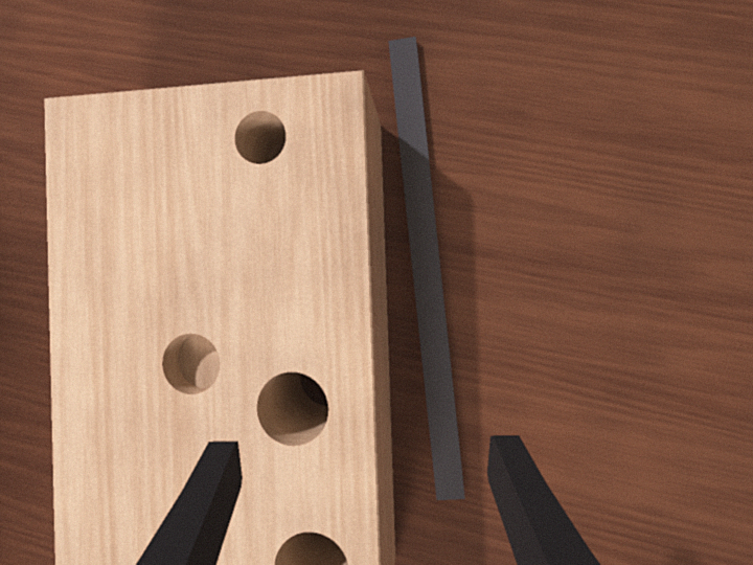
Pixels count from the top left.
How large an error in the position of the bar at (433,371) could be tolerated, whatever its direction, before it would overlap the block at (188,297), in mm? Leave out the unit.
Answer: 6
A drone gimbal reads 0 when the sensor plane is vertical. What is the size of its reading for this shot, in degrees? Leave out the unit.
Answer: 83
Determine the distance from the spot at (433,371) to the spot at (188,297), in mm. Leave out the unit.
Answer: 84
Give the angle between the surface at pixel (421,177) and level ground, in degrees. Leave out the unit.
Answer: 0
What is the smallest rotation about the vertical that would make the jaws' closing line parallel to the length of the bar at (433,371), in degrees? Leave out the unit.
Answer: 85
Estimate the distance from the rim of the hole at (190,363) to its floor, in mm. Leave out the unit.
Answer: 8
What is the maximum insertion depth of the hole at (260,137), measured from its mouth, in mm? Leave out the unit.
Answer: 27
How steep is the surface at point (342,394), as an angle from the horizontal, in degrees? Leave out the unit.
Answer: 0
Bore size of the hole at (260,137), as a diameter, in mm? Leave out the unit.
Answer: 15
